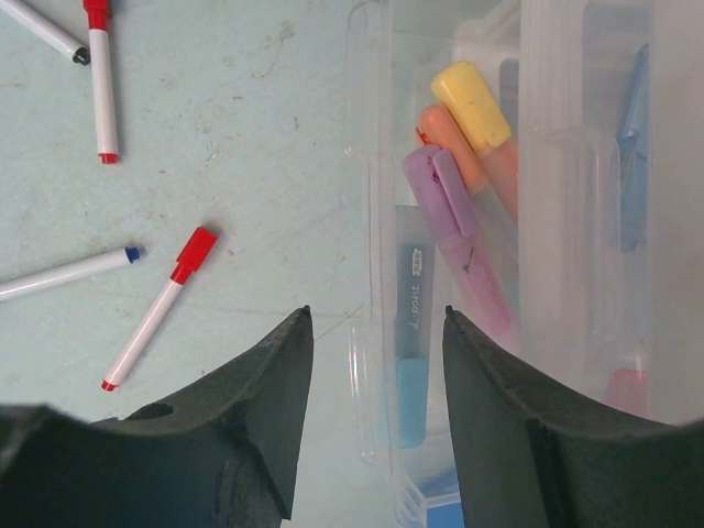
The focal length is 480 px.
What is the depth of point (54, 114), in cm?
25.7
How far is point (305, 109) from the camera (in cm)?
29.7
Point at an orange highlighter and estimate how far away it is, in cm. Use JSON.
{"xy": [461, 90], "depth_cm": 22.7}
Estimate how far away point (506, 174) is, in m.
0.235
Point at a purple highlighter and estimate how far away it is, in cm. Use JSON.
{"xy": [431, 171], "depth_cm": 21.2}
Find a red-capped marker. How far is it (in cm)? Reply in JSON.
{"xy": [195, 252], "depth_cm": 27.2}
